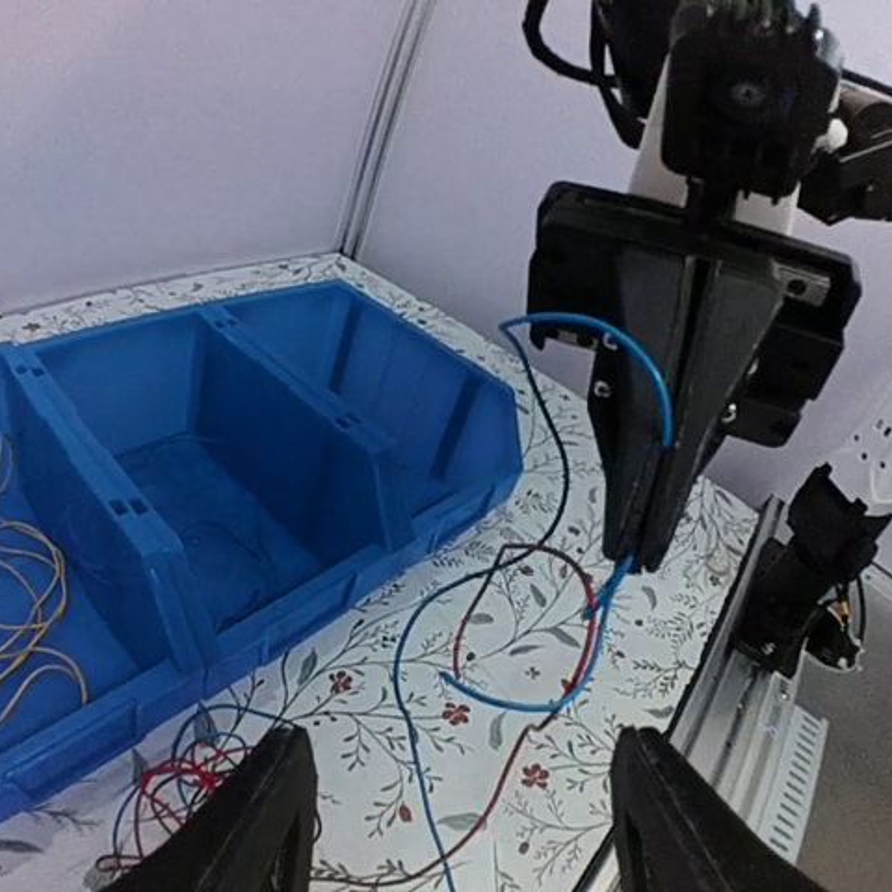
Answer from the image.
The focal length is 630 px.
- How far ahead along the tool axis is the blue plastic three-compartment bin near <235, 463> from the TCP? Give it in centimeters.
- Approximately 34.4 centimeters.
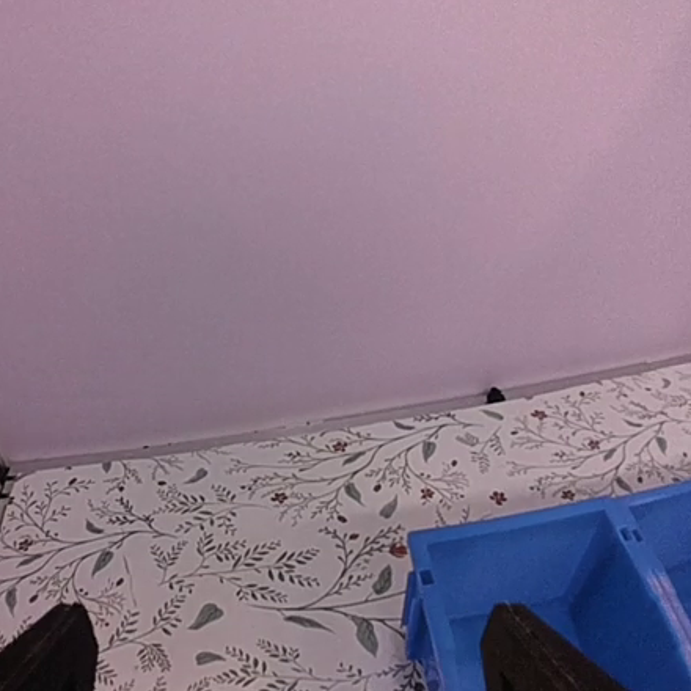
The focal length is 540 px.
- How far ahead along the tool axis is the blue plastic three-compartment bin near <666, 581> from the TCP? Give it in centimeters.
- Approximately 11.6 centimeters.
